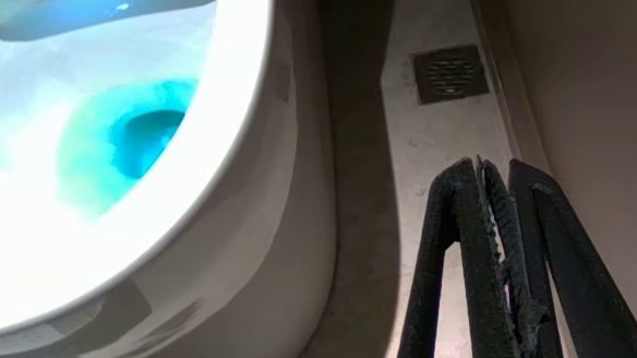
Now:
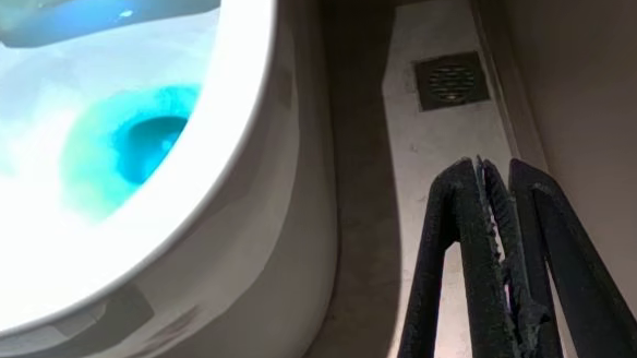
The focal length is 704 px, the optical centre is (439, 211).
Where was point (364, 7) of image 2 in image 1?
out of view
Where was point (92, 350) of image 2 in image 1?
[89, 348]
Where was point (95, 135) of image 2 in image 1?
[92, 130]
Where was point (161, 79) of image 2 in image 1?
[157, 72]
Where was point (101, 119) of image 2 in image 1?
[98, 113]
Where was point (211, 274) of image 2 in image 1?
[208, 271]
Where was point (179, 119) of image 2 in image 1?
[176, 113]
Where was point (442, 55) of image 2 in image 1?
[441, 47]
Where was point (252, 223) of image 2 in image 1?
[250, 219]
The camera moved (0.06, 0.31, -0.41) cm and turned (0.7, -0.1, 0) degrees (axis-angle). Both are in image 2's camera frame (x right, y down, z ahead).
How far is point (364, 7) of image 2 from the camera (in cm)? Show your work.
In image 1: out of view, so can't triangulate
Estimated depth ≈ 115.4 cm
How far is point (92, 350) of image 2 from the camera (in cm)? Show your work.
In image 1: (89, 348)
Lens distortion: small
With the camera's turn undone = (89, 348) rotated by (-0.7, 0.1, 0) degrees = (90, 357)
Shift in y = 357 − 350 = 7 px, too small to triangulate
Estimated depth ≈ 45.8 cm
